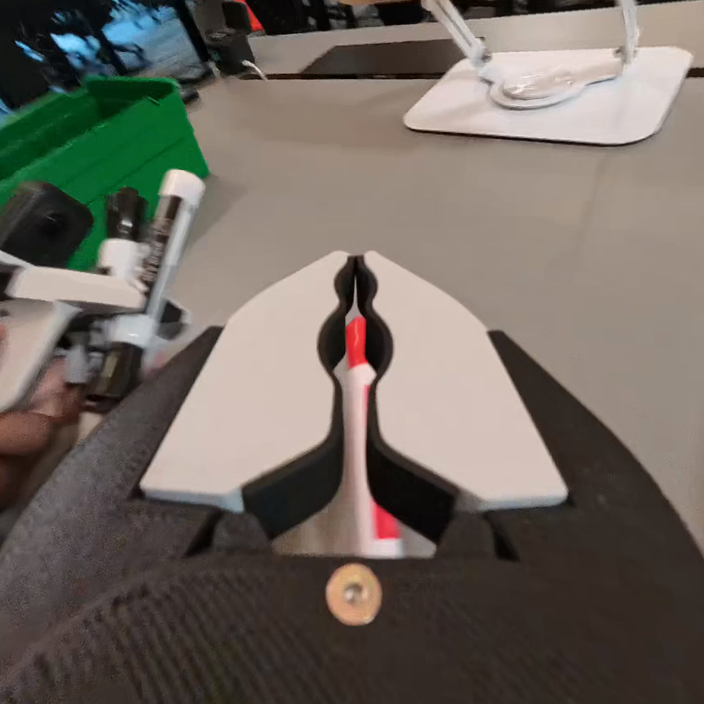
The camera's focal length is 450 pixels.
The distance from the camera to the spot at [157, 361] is 0.322 m.
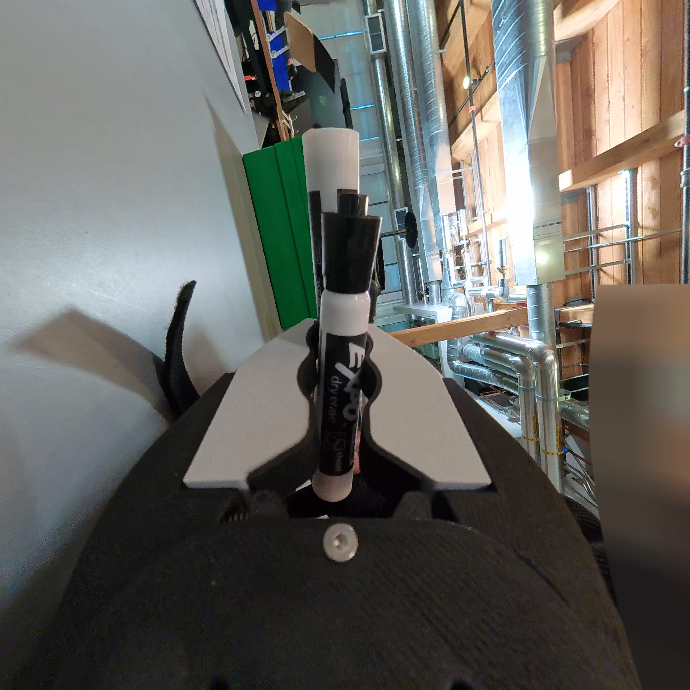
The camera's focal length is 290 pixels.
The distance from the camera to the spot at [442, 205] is 4.644 m.
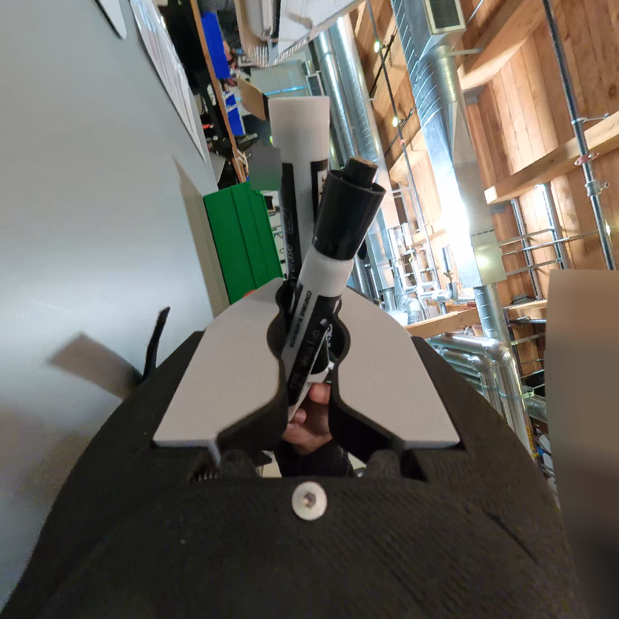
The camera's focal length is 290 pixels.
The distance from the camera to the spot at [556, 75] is 2.376 m.
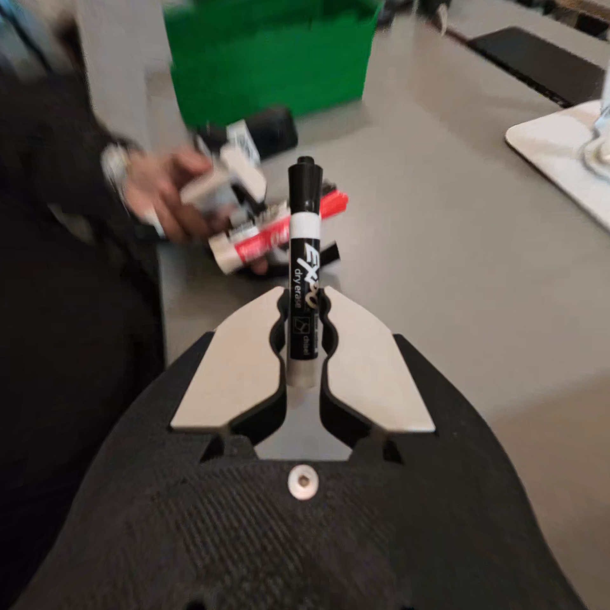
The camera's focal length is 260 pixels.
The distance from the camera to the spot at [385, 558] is 0.041 m.
